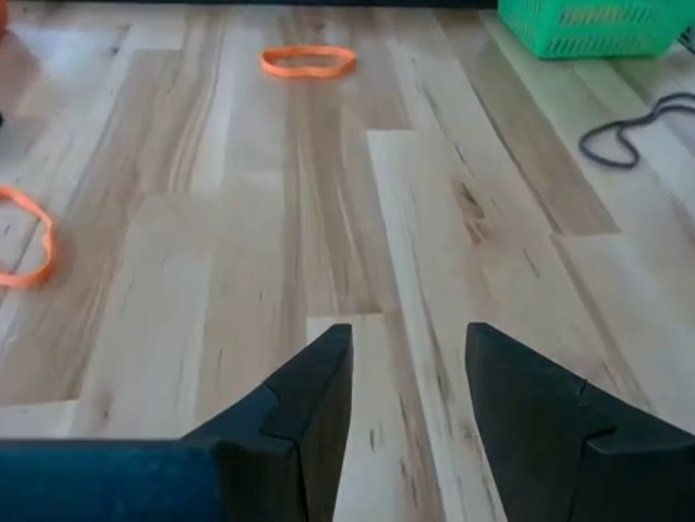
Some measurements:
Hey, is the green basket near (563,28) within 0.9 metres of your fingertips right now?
yes

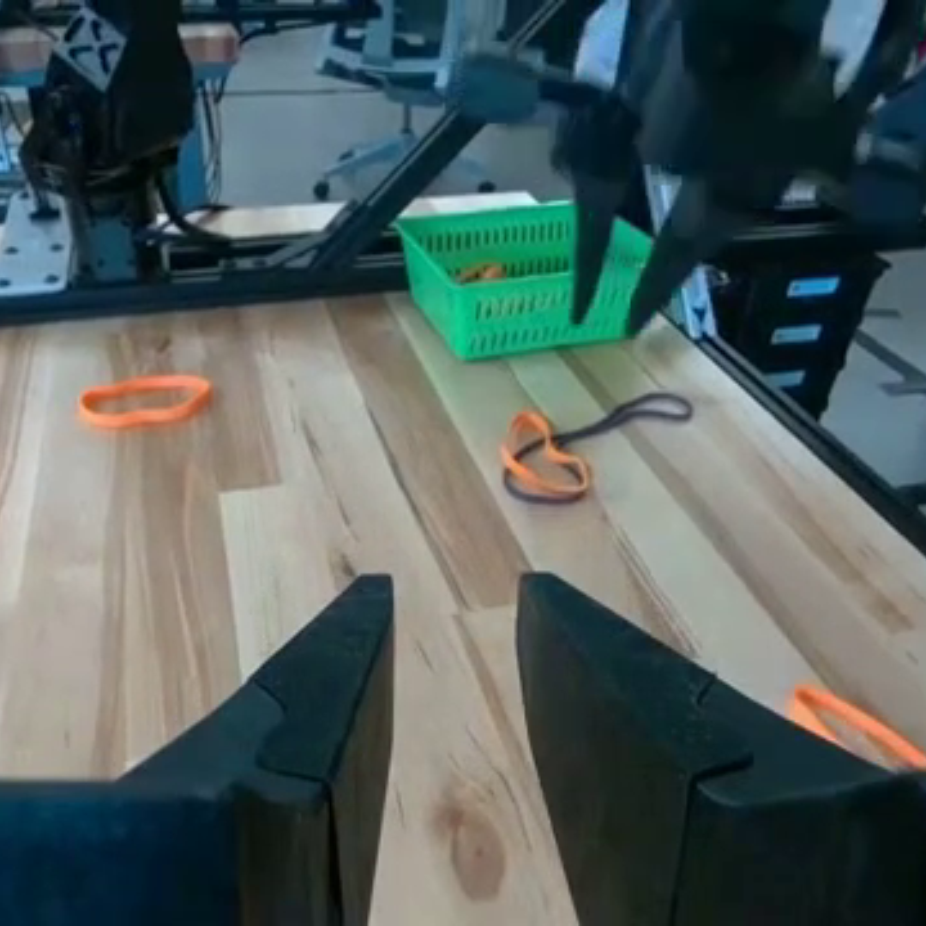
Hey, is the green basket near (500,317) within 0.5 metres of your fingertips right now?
yes

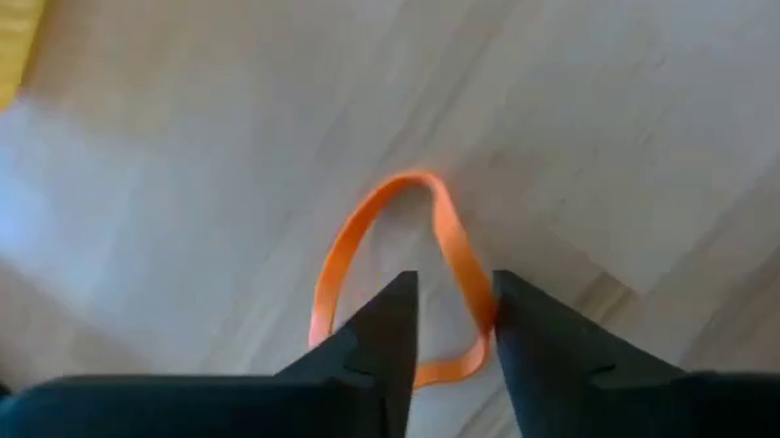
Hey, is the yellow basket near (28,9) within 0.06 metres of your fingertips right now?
no

